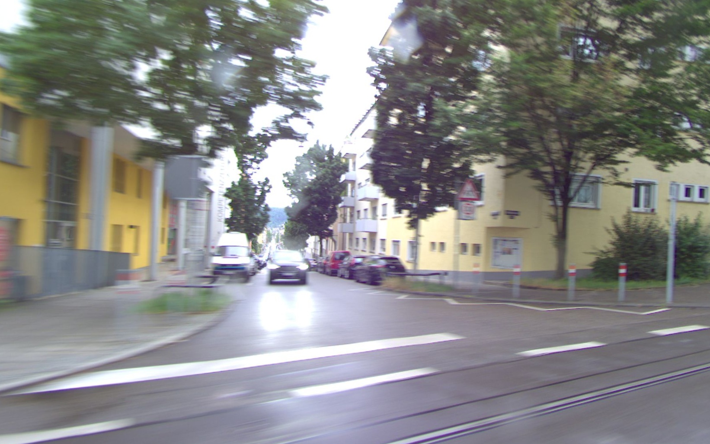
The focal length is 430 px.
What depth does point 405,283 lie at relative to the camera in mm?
15245

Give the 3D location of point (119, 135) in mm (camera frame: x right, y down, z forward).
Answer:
(-9836, -3454, 17918)

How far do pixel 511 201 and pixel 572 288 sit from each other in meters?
4.85

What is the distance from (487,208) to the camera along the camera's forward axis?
17.9 metres

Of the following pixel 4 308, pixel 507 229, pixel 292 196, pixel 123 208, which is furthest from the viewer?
pixel 292 196

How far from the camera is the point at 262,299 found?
11134mm

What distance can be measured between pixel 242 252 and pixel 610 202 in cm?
1707

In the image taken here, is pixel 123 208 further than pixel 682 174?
Yes

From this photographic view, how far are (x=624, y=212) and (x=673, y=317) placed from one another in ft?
25.2

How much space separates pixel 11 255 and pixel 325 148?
127 feet

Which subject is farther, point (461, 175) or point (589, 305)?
point (461, 175)

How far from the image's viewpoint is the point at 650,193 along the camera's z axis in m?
18.5

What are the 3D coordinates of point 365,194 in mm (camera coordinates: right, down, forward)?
(931, -2368, 38304)

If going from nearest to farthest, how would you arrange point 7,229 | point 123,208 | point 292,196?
1. point 7,229
2. point 123,208
3. point 292,196

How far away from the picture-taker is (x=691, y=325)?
7196 millimetres

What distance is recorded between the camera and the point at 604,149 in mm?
14533

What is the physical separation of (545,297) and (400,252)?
1824 cm

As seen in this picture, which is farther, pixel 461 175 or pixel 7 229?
pixel 461 175

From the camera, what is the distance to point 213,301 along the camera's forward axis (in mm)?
9764

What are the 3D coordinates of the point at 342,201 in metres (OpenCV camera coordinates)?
(-1.48, -2.30, 49.19)

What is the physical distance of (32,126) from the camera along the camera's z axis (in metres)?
14.2

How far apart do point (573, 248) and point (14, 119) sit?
22.3 m

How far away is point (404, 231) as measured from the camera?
95.2 feet
